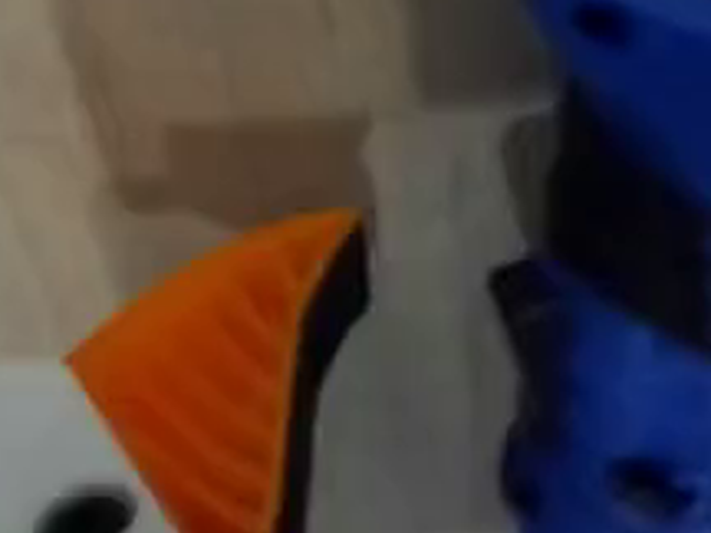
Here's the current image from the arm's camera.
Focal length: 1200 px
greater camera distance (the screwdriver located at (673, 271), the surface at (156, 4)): the surface at (156, 4)
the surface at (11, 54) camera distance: 19.4 centimeters
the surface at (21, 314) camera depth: 23.2 centimeters
